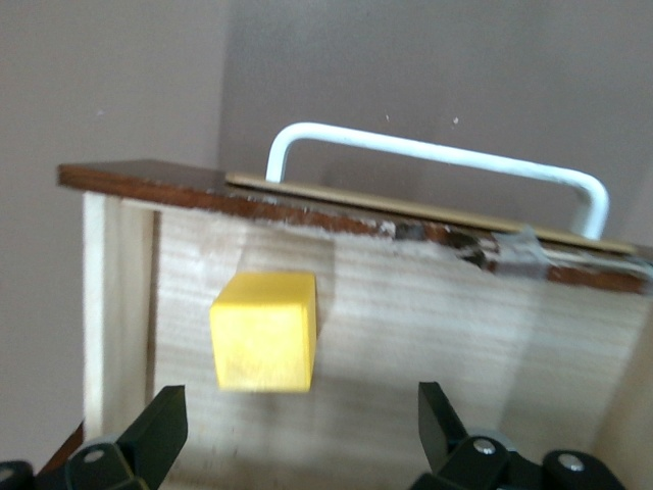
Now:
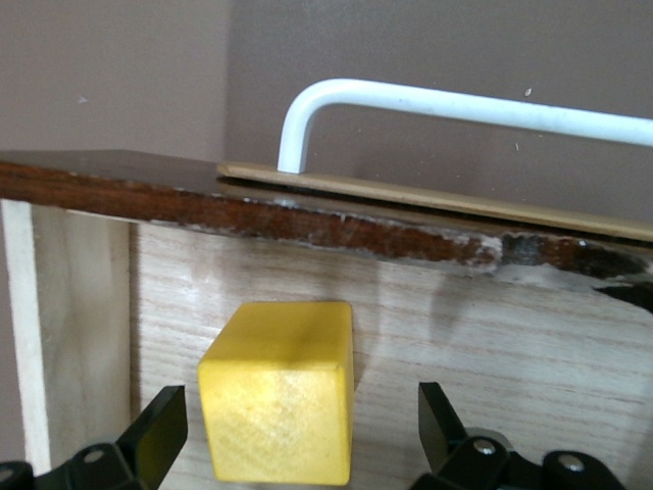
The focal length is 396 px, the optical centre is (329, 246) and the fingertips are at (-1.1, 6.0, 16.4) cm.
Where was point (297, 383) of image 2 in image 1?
[275, 319]
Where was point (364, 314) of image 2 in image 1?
[324, 282]
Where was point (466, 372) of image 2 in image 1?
[396, 324]
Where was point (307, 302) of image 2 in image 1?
[283, 272]
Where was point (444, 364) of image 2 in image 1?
[380, 318]
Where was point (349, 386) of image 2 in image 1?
[311, 325]
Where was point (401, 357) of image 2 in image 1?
[350, 313]
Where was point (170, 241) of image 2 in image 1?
[184, 227]
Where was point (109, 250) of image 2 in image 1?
[142, 232]
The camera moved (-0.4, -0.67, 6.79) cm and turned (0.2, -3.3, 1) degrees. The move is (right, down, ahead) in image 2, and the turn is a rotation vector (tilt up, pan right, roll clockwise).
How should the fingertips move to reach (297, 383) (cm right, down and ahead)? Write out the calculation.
In image 1: (275, 319)
Lens distortion: small
With the camera's turn undone = (275, 319) rotated by (-0.2, 3.3, -1) degrees = (299, 321)
Disparity in y = 321 - 383 = -62 px
Pixels from centre = 321 - 246 = 75 px
Depth = (focal length × move down - pixels from centre × move ahead) / disparity = (396 × (-0.67) - 75 × 6.79) / (-62) = (-265.32 - 509.25) / (-62) = -774.57 / (-62) = 12.5 cm
Right of the camera = (x - centre x) × depth / focal length = (297 - 329) × 12.5 / 396 = -1.0 cm
Down from the camera = (y - centre y) × depth / focal length = (383 - 246) × 12.5 / 396 = 4.3 cm
From the fingertips = (right, down, depth) - fingertips = (-1.0, 4.3, 12.5) - (-1.1, 6.0, 16.4) = (0.1, -1.7, -3.9) cm
Between the fingers? no
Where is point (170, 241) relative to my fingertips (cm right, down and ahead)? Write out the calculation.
In image 1: (184, 227)
Lens distortion: small
With the camera's turn undone = (184, 227) rotated by (-0.2, 3.3, -1) degrees = (209, 231)
Disparity in x = 209 - 170 = 39 px
Pixels from centre = 209 - 329 = -120 px
Depth = (focal length × move right - pixels from centre × move ahead) / disparity = (396 × (-0.4) - (-120) × 6.79) / 39 = (-158.4 - (-814.8)) / 39 = 656.4 / 39 = 16.8 cm
Right of the camera = (x - centre x) × depth / focal length = (170 - 329) × 16.8 / 396 = -6.7 cm
Down from the camera = (y - centre y) × depth / focal length = (241 - 246) × 16.8 / 396 = -0.2 cm
From the fingertips = (right, down, depth) - fingertips = (-6.7, -0.2, 16.8) - (-1.1, 6.0, 16.4) = (-5.6, -6.2, 0.4) cm
Between the fingers? no
